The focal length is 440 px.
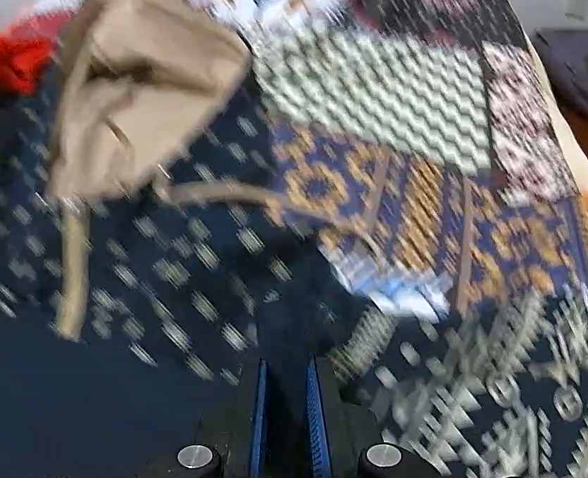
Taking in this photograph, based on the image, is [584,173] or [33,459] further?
[584,173]

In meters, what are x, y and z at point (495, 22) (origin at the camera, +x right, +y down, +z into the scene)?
(0.260, -0.281, 0.470)

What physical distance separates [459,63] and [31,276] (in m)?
0.462

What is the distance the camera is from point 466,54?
44.4 cm

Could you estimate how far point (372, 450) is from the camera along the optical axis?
75 millimetres

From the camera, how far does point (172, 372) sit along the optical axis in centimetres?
22.6

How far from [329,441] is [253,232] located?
0.571 ft

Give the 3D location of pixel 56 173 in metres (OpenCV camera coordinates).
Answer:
(-0.189, -0.055, 0.310)

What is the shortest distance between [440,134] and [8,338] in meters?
0.389

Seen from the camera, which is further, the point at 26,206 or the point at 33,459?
the point at 26,206

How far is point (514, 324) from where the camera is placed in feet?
0.682

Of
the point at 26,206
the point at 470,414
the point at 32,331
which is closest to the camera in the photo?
the point at 470,414

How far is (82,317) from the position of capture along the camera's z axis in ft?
0.858

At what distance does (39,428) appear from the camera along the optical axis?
8.14 inches

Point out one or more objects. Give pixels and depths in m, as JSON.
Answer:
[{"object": "beige garment", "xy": [145, 87], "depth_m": 0.359}]

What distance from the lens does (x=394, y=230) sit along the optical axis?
0.967ft

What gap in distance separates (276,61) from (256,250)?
26.3 centimetres

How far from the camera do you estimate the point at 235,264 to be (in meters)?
0.243
